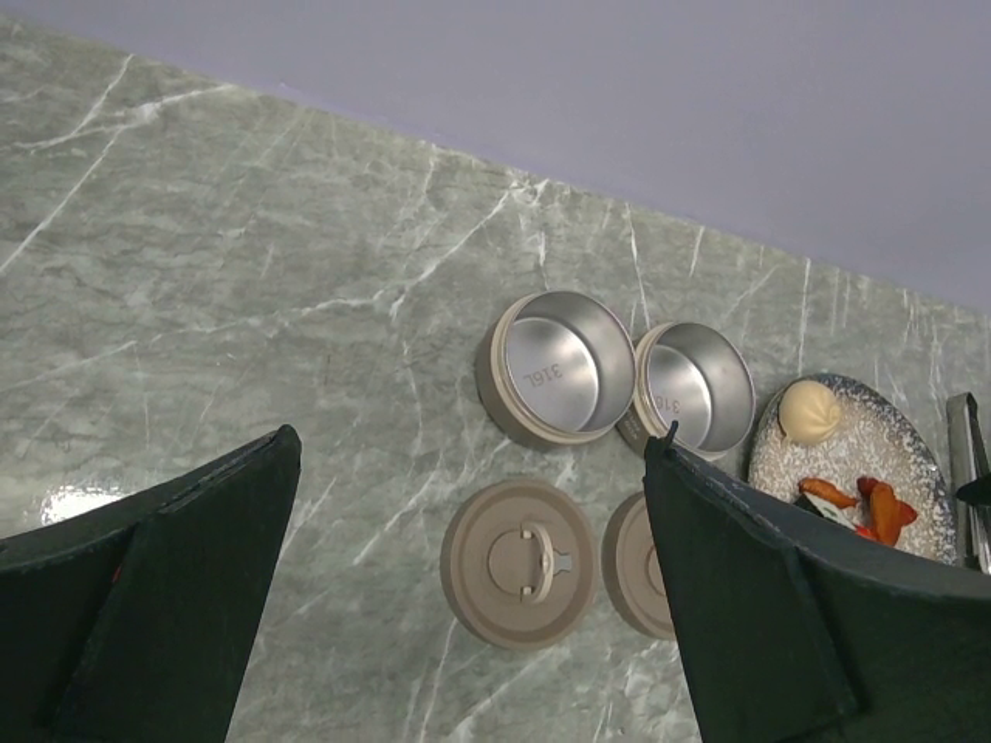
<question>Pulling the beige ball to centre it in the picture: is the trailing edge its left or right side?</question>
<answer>right</answer>
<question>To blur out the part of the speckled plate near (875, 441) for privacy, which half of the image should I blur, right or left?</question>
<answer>right</answer>
